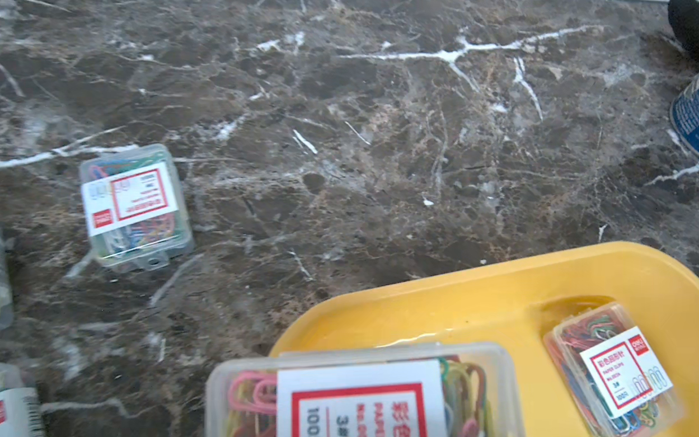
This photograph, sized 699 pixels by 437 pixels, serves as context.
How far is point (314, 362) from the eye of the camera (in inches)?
2.85

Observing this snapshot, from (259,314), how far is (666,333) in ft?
0.80

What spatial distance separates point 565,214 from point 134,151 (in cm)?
30.9

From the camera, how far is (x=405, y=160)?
0.30 m

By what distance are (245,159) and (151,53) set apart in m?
0.13

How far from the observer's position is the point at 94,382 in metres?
0.21

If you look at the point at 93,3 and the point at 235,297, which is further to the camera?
the point at 93,3

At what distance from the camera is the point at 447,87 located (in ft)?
1.11

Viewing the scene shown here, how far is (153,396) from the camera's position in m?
0.21

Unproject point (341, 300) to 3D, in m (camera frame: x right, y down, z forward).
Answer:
(-0.003, 0.036, 0.172)

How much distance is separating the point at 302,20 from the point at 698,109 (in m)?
0.35

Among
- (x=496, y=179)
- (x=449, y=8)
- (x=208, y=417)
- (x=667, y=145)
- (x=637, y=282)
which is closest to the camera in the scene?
(x=208, y=417)

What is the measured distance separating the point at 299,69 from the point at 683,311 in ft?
1.02

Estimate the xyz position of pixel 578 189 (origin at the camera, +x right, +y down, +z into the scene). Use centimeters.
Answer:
(18.6, -2.1, 29.7)

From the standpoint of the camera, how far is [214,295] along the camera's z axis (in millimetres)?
237

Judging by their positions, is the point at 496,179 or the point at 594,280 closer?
the point at 594,280

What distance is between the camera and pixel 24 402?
0.613 ft

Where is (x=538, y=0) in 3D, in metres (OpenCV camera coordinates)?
(0.201, -0.214, 0.407)

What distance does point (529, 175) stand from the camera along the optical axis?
29.9 cm

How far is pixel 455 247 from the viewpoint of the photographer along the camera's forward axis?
0.27 m

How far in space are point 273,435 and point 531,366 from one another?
208mm

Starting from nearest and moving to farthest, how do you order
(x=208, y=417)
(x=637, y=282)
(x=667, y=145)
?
(x=208, y=417) < (x=637, y=282) < (x=667, y=145)

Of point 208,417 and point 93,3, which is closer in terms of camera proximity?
point 208,417
